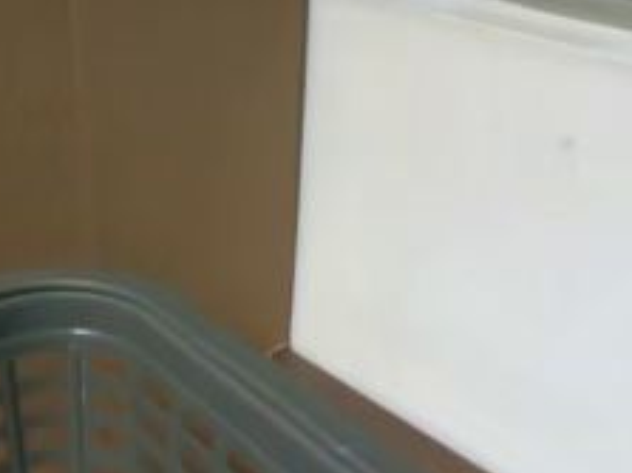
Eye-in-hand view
Q1. Can you tell how much farther the camera is from pixel column 619, row 247 than from pixel column 26, row 460, in metres?
A1. Approximately 0.169 meters.

Q2. I'm wondering how far pixel column 619, row 327 is from pixel column 26, row 460. Report lengths in metres.
A2. It comes to 0.402 meters.

Q3. Under 1 meter from the camera, pixel column 619, row 327? Yes or no?
A3. Yes.

